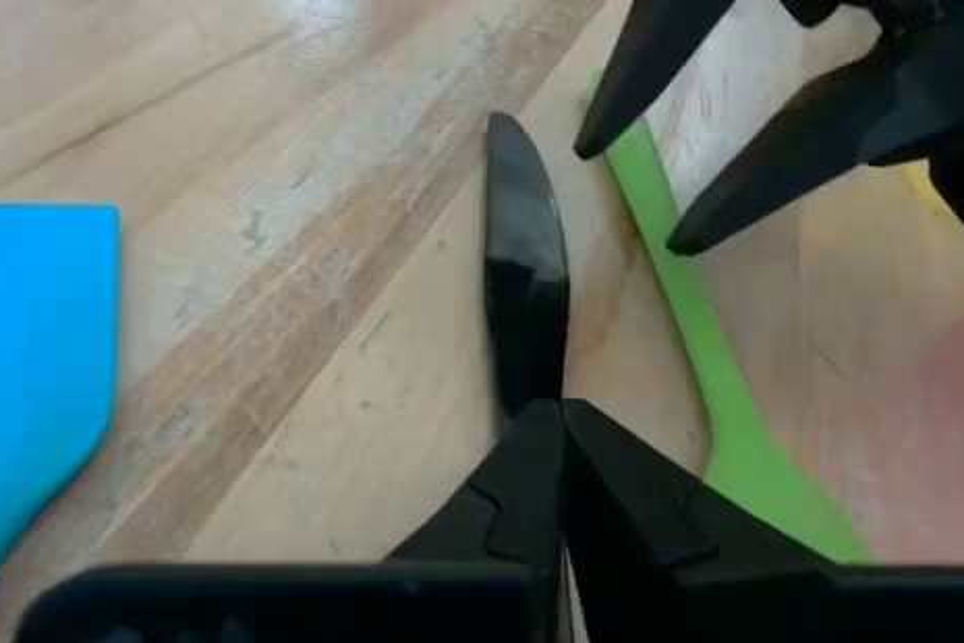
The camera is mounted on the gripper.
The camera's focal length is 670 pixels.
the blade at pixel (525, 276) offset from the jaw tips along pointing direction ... 29 millimeters
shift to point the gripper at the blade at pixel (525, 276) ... 4 millimeters left / 16 millimeters up
